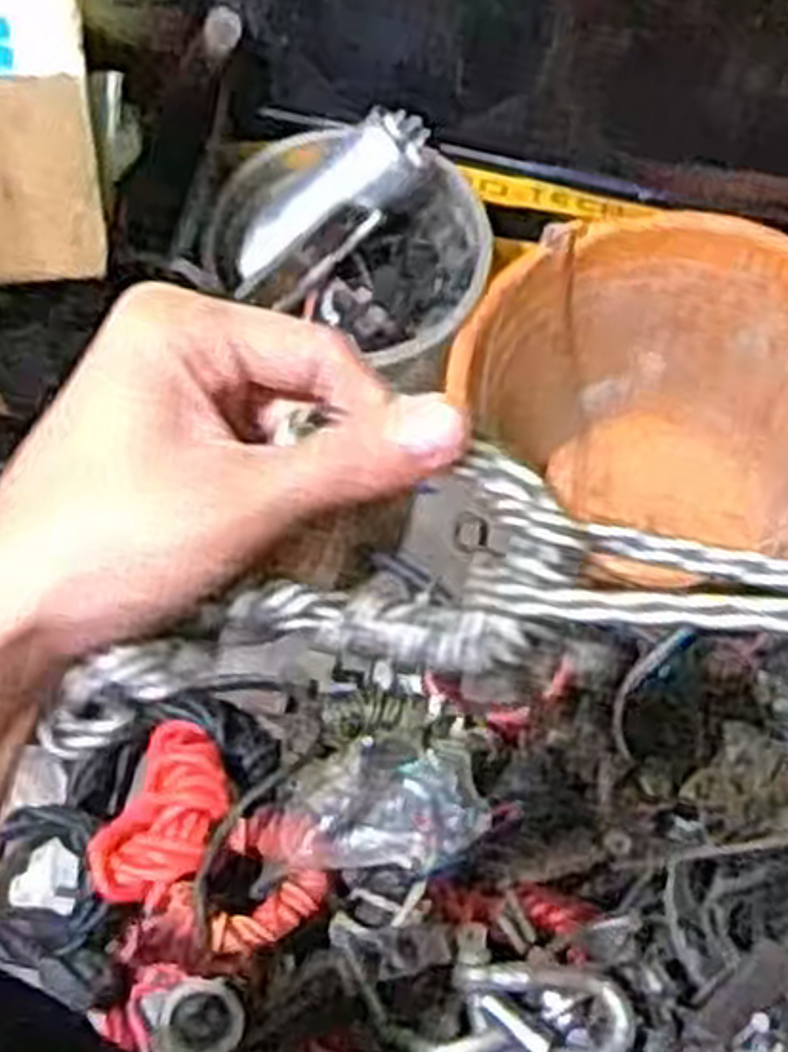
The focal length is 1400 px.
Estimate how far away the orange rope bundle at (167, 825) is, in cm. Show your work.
Edges: (202, 728), (106, 903)
Actual span: about 11.6 cm
Span in the image = sqrt((202 - 106)^2 + (903 - 728)^2) = 200 px
Distance = focal length * actual span / span in the image = 1400 * 11.6 / 200 = 81.2 cm
